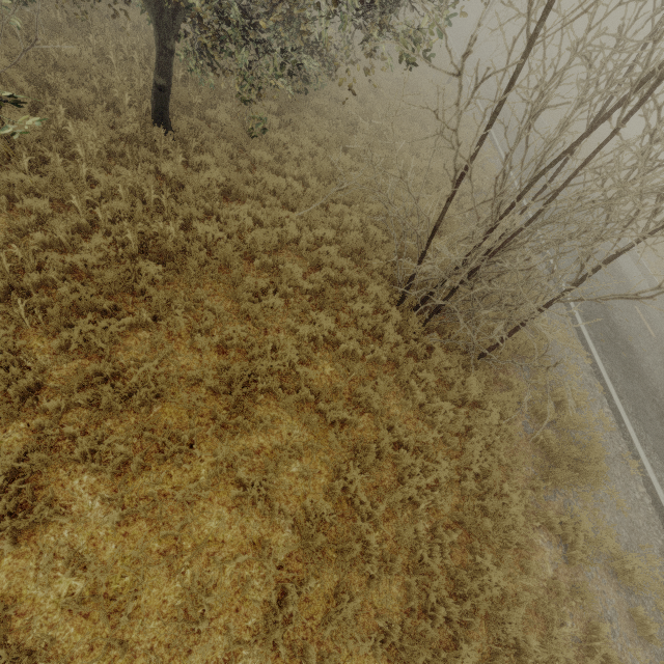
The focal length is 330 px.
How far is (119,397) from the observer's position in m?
4.70

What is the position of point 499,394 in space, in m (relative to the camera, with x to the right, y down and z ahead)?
(3.80, 1.42, 7.52)

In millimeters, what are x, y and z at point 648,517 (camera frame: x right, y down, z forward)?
(7138, 4171, 7477)

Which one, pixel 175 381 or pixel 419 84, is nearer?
pixel 175 381

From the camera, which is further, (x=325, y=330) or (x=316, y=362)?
(x=325, y=330)

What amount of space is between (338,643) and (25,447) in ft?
16.0

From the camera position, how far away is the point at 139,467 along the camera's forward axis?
15.5 feet

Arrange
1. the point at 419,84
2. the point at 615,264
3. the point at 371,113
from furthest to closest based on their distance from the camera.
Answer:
the point at 419,84
the point at 615,264
the point at 371,113

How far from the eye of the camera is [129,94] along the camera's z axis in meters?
8.68

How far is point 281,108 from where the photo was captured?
449 inches

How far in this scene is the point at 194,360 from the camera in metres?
5.89

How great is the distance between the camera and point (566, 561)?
6195 millimetres

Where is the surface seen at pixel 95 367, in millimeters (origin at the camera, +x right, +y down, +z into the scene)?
(-3596, 545, 5059)

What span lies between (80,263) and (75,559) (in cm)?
441

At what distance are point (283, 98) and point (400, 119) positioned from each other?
6.17m

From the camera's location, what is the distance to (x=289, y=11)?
24.8ft

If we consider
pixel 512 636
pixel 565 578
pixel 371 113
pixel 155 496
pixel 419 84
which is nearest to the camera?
pixel 155 496

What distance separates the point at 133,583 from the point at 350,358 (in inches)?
191

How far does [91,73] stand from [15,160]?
4.55 m

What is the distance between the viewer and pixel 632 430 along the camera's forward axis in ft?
28.7

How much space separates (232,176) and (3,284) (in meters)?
5.17

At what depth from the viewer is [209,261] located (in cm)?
707

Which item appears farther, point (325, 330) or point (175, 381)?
point (325, 330)
